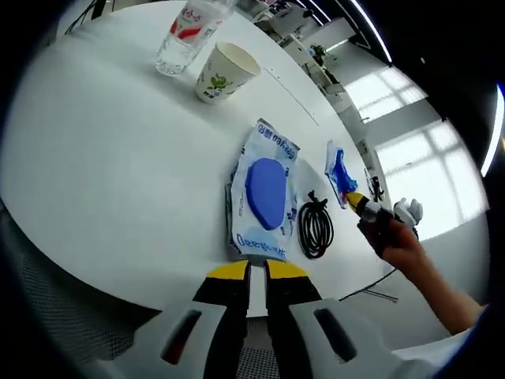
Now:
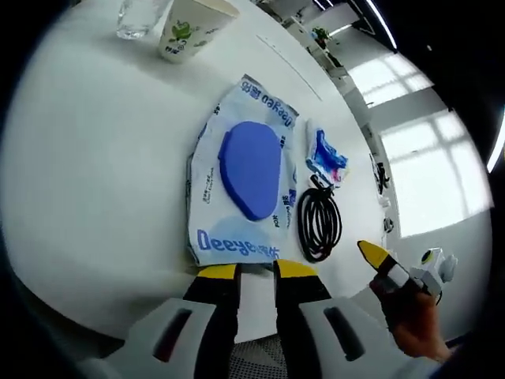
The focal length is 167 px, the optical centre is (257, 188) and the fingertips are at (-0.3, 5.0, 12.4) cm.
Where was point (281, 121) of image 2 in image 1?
[286, 155]
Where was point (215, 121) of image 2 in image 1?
[242, 159]
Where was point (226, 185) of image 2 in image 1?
[251, 206]
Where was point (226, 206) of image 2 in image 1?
[251, 219]
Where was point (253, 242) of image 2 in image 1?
[269, 244]
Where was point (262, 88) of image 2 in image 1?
[273, 129]
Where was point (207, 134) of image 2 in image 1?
[239, 170]
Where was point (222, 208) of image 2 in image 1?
[249, 220]
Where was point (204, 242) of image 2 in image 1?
[241, 241]
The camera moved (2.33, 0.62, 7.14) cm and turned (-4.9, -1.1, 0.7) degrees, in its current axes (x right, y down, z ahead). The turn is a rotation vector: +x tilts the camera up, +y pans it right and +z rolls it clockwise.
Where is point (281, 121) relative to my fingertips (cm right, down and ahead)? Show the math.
Match in image 1: (286, 155)
Lens distortion: too large to triangulate
Depth by eye: about 21.4 cm
Right of the camera: about 3.2 cm
Down from the camera: about -9.1 cm
From the fingertips = (right, down, depth) - fingertips = (3.2, -9.1, 21.4) - (-0.3, 5.0, 12.4) = (3.5, -14.1, 9.0) cm
Between the fingers? no
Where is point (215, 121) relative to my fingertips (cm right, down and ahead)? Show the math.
Match in image 1: (242, 159)
Lens distortion: too large to triangulate
Depth by eye: about 14.5 cm
Right of the camera: about -4.0 cm
Down from the camera: about -6.3 cm
From the fingertips = (right, down, depth) - fingertips = (-4.0, -6.3, 14.5) - (-0.3, 5.0, 12.4) = (-3.7, -11.3, 2.1) cm
Between the fingers? no
